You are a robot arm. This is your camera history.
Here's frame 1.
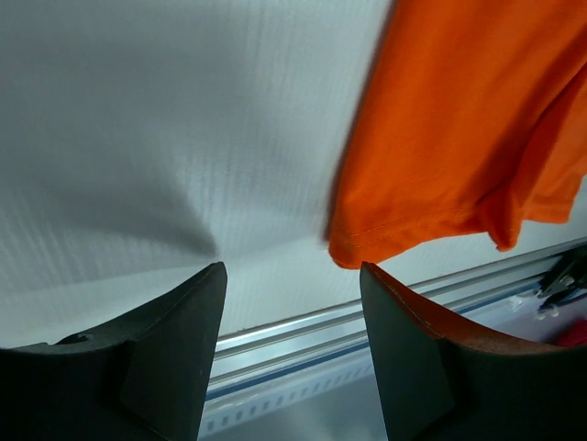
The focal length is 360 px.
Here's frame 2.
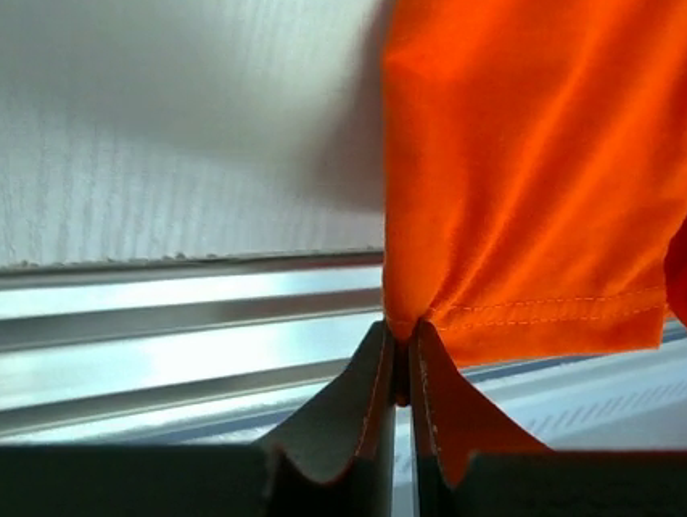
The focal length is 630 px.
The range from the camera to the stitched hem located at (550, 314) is 17.5 centimetres.
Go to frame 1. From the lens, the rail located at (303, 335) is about 23.0 centimetres away.
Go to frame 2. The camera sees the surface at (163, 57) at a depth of 11.8 centimetres.
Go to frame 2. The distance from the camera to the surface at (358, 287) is 17.8 centimetres.
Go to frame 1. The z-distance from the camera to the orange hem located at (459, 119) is 14.8 centimetres.
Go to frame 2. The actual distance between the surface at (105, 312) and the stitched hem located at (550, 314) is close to 11.6 centimetres.
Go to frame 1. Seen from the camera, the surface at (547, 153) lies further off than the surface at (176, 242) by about 2.8 centimetres.
